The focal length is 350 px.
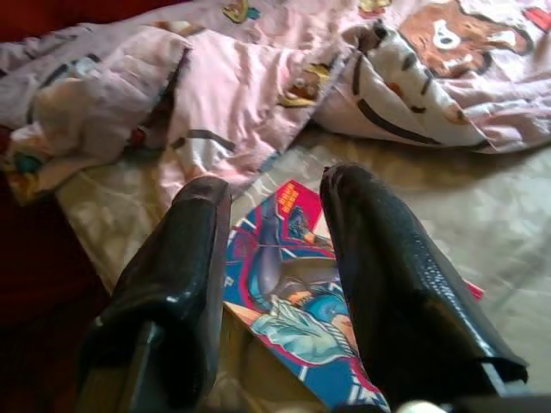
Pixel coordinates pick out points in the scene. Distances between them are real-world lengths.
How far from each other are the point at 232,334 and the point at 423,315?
25.1 centimetres

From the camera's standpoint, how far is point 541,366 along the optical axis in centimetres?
24.8

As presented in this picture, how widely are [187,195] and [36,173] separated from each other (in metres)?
0.538

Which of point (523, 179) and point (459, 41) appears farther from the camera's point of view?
point (459, 41)

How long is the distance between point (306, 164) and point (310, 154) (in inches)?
0.69

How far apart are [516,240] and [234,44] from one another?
42.3cm

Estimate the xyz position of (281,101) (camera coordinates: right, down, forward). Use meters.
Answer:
(0.009, -0.124, 0.416)

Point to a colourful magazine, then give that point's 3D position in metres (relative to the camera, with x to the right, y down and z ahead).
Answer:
(293, 301), at (0.015, 0.081, 0.286)

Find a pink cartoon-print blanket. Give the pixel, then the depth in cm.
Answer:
[257,95], 43.1 cm

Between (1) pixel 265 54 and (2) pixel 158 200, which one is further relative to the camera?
(1) pixel 265 54

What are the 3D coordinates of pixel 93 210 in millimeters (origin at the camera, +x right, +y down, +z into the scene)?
(-232, 8, 440)

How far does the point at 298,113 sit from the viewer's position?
40.3 cm

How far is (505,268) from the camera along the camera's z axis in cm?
29.7

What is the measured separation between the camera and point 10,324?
81.1cm

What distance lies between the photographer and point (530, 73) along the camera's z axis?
0.442 metres

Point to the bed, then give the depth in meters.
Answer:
(483,224), 0.327 meters

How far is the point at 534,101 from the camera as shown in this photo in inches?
14.65

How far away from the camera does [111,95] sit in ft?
1.286

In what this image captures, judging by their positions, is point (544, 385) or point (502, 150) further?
point (502, 150)

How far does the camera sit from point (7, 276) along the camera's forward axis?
72.6 centimetres
